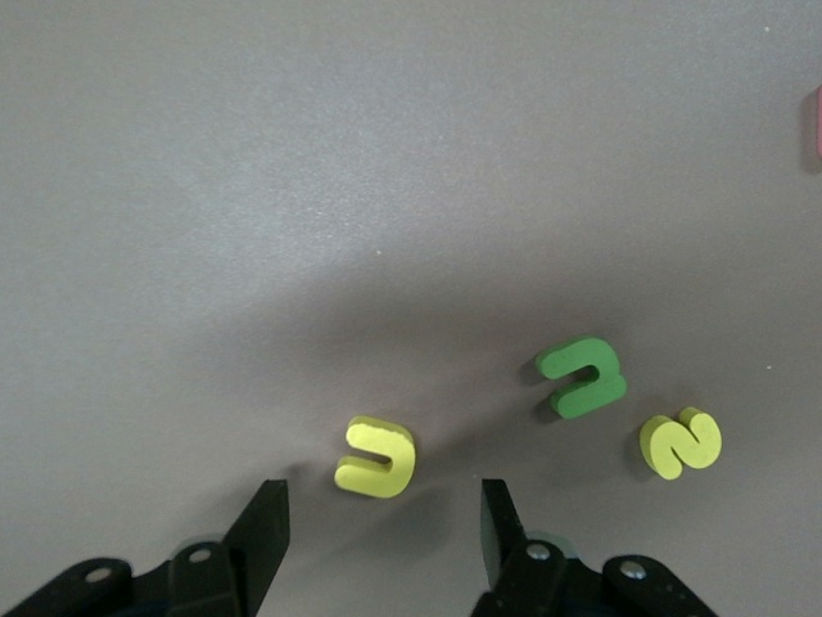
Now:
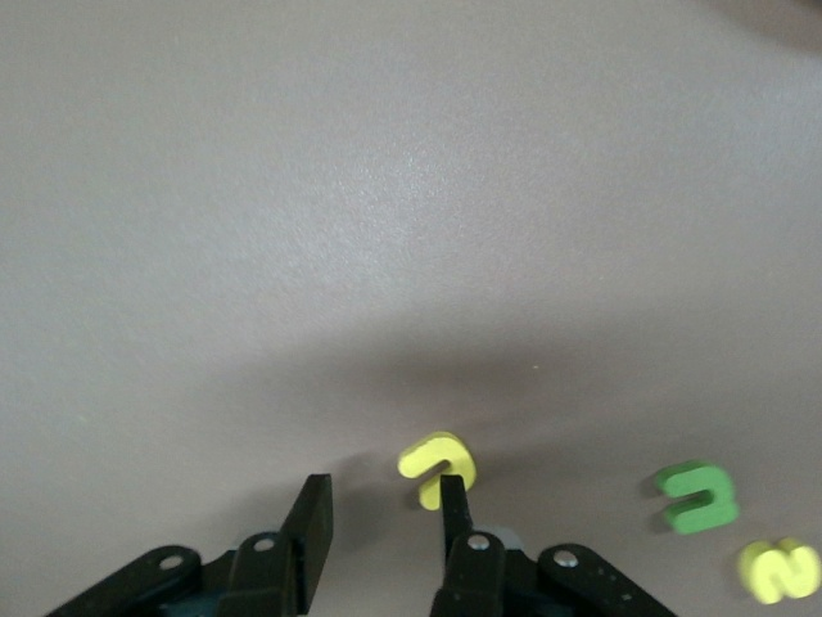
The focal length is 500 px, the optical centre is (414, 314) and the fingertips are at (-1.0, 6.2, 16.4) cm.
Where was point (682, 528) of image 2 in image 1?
[569, 412]
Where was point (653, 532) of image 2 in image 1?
[541, 423]
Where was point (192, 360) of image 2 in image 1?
out of view
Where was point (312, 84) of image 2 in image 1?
out of view
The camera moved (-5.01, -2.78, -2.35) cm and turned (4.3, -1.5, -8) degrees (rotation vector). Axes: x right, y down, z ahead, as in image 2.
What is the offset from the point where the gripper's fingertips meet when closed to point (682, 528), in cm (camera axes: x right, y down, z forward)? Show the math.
In image 1: (569, 412)
Lens distortion: small
Corrected for the turn = (569, 412) rotated by (-4.3, 1.5, 8) degrees = (568, 475)
Parallax in x = 568 - 682 = -114 px
Pixels from centre = 568 - 414 = 154 px
Depth = (focal length * move right - pixels from centre * move ahead) / parallax = (500 * (-5.01) - 154 * (-2.35)) / (-114) = (-2505 - (-361.9)) / (-114) = -2143.1 / (-114) = 18.8 cm
Right of the camera: about 10.2 cm
Down from the camera: about 8.2 cm
From the fingertips = (right, down, depth) - fingertips = (10.2, 8.2, 18.8) - (-1.0, 6.2, 16.4) = (11.2, 2.0, 2.4) cm
Would the fingertips close on that exact spot? no
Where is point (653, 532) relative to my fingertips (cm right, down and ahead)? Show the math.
In image 1: (541, 423)
Lens distortion: small
Corrected for the turn = (541, 423) rotated by (-4.3, 1.5, 8) degrees = (538, 482)
Parallax in x = 538 - 653 = -115 px
Pixels from centre = 538 - 414 = 124 px
Depth = (focal length * move right - pixels from centre * move ahead) / parallax = (500 * (-5.01) - 124 * (-2.35)) / (-115) = (-2505 - (-291.4)) / (-115) = -2213.6 / (-115) = 19.2 cm
Right of the camera: about 9.3 cm
Down from the camera: about 8.5 cm
From the fingertips = (right, down, depth) - fingertips = (9.3, 8.5, 19.2) - (-1.0, 6.2, 16.4) = (10.3, 2.3, 2.8) cm
Would the fingertips close on that exact spot? no
